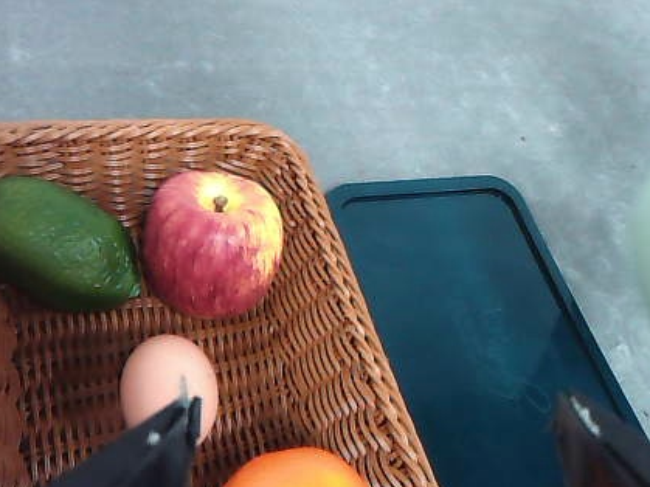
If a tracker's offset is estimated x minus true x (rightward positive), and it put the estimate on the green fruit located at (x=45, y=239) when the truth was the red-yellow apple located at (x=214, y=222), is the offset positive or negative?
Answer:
Negative.
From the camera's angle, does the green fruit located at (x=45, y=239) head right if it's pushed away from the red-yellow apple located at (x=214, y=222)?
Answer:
No.
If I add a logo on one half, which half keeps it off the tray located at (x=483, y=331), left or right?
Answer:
Left.
